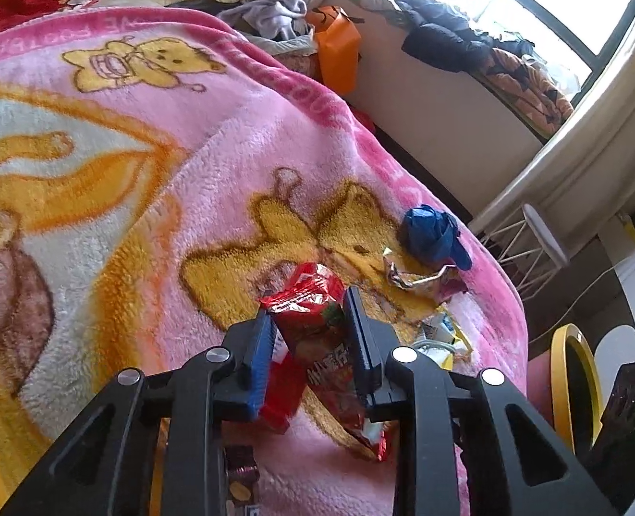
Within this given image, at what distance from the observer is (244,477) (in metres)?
0.087

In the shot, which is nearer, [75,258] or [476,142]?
[75,258]

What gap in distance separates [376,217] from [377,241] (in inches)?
0.93

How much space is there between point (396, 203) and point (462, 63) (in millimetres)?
1226

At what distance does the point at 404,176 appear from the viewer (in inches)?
12.85

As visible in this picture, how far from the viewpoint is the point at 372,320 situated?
104 millimetres

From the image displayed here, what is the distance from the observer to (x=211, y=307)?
146 mm

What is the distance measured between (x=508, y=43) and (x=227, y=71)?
1.448 metres

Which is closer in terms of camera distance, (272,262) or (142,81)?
(272,262)

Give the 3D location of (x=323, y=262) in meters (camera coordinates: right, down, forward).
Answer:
(0.004, 0.003, 0.206)

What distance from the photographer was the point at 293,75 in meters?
0.353

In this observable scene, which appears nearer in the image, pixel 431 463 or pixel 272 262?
pixel 431 463

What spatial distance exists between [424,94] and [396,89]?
0.494ft

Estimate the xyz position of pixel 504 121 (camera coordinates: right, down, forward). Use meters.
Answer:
(0.872, -0.600, 1.058)

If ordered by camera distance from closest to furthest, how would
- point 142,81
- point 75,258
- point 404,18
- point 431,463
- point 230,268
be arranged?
1. point 431,463
2. point 75,258
3. point 230,268
4. point 142,81
5. point 404,18

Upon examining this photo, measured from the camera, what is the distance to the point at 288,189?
0.225 metres

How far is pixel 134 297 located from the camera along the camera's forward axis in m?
0.112

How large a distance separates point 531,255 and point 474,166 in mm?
525

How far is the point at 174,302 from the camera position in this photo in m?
0.132

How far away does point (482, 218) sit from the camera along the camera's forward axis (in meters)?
1.123

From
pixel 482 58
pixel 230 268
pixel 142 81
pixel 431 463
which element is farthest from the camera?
pixel 482 58

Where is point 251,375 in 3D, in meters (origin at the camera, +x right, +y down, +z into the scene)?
(-0.018, 0.033, 0.077)

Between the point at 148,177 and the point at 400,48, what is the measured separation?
1485 mm
